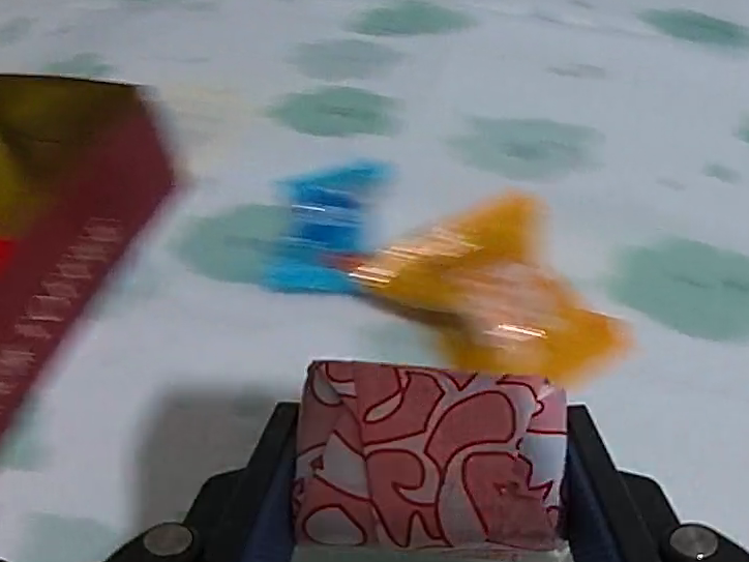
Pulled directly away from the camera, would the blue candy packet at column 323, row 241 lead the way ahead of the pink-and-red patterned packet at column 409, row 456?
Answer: Yes.
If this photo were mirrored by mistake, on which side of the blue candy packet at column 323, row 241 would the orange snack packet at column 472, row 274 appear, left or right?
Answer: Left.
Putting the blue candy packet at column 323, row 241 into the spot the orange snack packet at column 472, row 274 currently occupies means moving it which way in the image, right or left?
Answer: Right.
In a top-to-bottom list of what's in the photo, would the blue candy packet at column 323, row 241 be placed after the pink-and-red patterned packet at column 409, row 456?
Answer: No.
